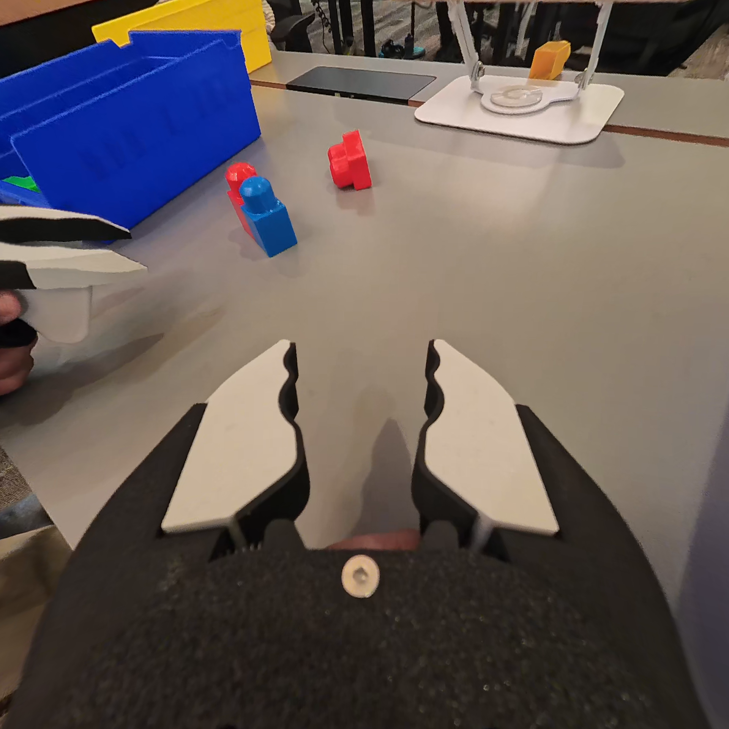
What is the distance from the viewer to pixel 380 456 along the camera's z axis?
7.03 inches

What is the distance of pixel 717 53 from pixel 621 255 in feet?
11.401

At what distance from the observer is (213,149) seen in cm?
38.9

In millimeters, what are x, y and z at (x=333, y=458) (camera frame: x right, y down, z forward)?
(-18, 56, 182)

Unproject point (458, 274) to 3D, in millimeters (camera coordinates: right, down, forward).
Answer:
(78, -74, 252)

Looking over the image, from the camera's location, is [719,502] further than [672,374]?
No

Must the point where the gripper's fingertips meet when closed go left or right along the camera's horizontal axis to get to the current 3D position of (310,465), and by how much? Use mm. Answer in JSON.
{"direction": "left", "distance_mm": 32}

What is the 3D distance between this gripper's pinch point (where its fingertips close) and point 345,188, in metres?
0.274

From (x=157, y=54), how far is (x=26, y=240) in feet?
1.387

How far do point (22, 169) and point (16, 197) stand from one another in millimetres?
133

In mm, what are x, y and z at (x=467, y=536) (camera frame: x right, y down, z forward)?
(22, 38, 67)

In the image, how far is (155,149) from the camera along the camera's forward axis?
13.01 inches

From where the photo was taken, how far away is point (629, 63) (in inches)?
45.36

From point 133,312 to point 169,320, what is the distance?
0.042 meters

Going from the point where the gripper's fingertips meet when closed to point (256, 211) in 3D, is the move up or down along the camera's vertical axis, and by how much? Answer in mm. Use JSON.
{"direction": "up", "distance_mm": 121}

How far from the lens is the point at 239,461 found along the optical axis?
0.238 feet

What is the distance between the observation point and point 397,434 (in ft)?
0.606

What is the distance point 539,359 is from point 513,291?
0.205ft

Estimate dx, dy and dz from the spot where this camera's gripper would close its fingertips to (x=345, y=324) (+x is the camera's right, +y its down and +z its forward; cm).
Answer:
(-1.4, -2.1, 9.2)

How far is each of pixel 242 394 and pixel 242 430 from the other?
16mm

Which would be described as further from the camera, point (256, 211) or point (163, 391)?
point (256, 211)

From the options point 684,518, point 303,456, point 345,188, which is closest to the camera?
point 303,456

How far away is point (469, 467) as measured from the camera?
72 mm

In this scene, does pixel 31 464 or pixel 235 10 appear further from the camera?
pixel 235 10

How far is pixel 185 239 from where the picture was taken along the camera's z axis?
0.322 metres

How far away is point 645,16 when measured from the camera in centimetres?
103.7

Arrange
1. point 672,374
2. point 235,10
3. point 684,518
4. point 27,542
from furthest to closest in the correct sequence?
point 235,10, point 27,542, point 672,374, point 684,518
